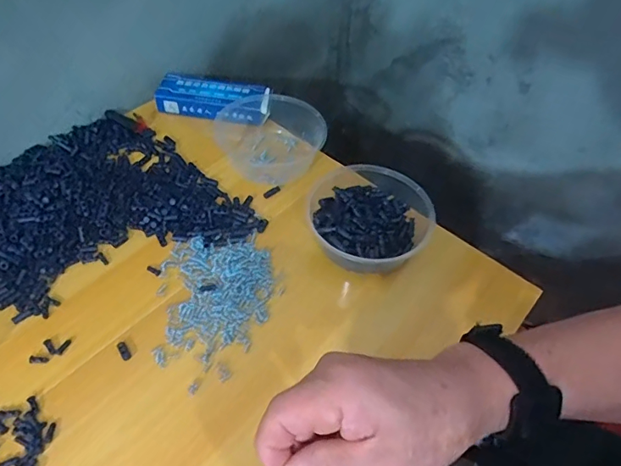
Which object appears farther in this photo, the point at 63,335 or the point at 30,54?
the point at 30,54

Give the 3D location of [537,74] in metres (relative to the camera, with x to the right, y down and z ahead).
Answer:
(0.352, -0.246, 0.742)

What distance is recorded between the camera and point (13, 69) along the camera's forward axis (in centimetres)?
56.4

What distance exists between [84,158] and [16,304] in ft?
0.686

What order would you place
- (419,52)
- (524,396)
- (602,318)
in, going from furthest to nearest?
(419,52), (602,318), (524,396)

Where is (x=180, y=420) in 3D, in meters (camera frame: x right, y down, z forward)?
(-0.118, 0.170, 0.433)

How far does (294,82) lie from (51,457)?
767 mm

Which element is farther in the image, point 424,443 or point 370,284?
point 370,284

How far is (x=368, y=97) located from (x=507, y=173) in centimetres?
32.5

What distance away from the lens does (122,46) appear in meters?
0.651

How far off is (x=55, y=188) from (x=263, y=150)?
25.9cm

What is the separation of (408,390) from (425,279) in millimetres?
296

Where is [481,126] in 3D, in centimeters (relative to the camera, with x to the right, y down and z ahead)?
(31.9, -19.8, 89.2)

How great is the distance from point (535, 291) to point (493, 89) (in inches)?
16.93

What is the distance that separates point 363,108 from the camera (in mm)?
1046

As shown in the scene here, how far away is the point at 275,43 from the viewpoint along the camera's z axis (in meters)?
0.881

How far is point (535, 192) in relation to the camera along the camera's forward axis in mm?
905

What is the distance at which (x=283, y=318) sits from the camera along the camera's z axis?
503 mm

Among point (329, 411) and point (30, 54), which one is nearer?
point (329, 411)

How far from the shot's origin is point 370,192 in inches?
22.66

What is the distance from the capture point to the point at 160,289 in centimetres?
51.1

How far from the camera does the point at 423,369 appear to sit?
27.1 cm

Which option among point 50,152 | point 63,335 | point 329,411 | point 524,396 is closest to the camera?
point 329,411
